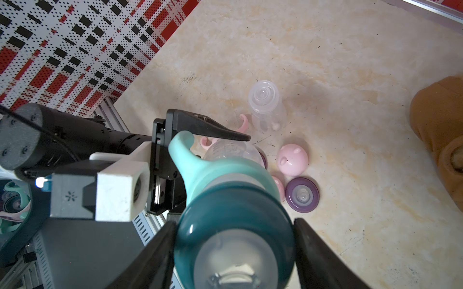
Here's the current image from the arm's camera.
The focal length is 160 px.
Operator: What distance is the pink cap near (x=291, y=155) from the camera at?
Robot: 331 millimeters
Operator: Quick check: width of the pink cap near (x=291, y=155)?
Robot: 63 millimeters
